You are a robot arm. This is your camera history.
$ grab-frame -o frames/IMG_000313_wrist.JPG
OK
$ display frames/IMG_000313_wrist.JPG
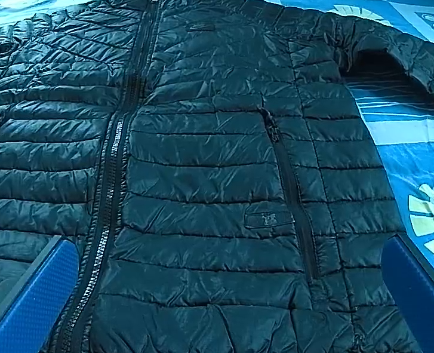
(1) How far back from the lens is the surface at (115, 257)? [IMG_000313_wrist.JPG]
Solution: roughly 270 millimeters
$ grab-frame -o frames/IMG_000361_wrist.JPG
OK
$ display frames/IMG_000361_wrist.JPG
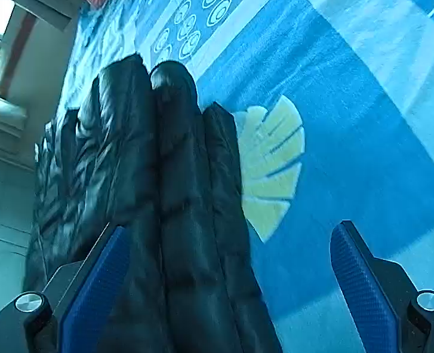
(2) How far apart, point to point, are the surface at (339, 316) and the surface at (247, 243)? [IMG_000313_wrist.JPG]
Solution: roughly 93 millimeters
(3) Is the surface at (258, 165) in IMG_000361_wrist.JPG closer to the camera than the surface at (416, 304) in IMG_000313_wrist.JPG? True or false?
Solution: false
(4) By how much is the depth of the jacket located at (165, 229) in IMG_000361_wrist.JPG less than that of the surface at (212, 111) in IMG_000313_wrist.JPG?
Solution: 222 millimeters
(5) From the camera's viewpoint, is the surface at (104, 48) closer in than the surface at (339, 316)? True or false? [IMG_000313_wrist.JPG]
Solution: false
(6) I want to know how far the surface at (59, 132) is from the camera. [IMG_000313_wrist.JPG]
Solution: roughly 366 millimeters
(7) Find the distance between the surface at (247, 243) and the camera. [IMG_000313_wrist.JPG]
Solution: roughly 286 millimeters
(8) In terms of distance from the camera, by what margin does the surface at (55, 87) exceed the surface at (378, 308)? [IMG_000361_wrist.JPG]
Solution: roughly 1980 millimeters
